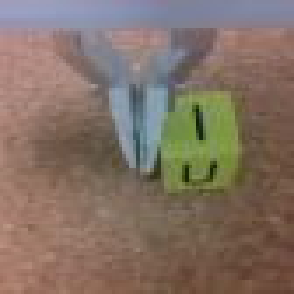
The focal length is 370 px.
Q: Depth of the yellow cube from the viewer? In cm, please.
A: Its depth is about 21.3 cm.
